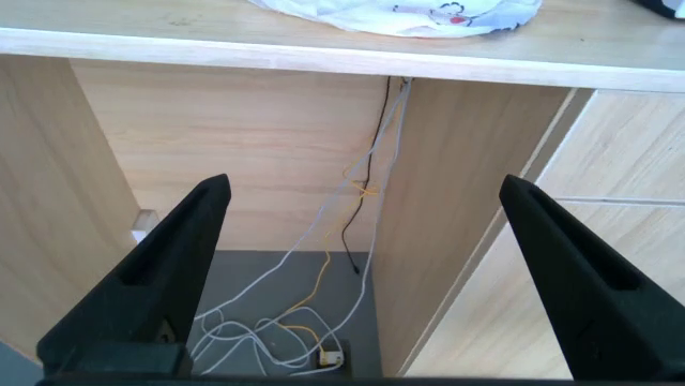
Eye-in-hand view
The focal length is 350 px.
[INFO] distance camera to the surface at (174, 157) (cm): 93.4
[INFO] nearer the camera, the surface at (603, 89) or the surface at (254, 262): surface at (603, 89)
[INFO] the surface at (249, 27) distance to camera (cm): 25.4
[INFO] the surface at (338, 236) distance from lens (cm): 121.0
